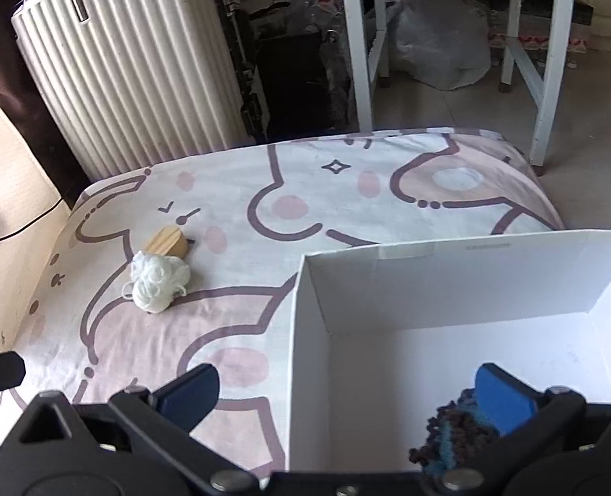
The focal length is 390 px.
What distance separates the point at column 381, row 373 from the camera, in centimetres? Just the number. 32.2
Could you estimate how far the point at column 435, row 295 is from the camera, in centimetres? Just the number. 30.0
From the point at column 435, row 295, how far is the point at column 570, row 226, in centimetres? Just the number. 47.0
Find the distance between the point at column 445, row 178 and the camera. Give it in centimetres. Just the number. 47.2
